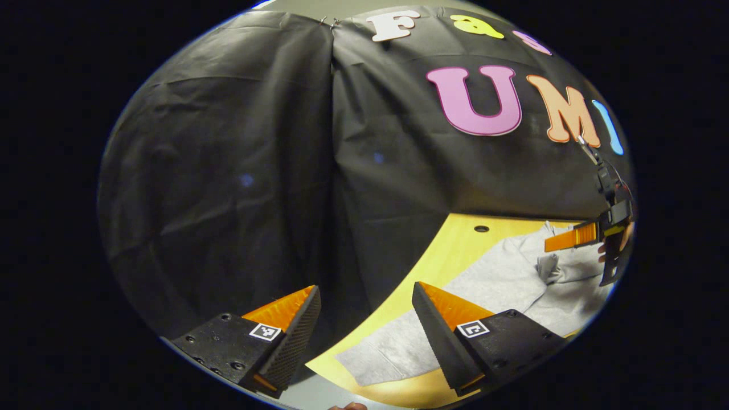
camera range to pixel (363,285):
34.2 inches
estimated depth of the wooden table located at (450,256):
16.7 inches
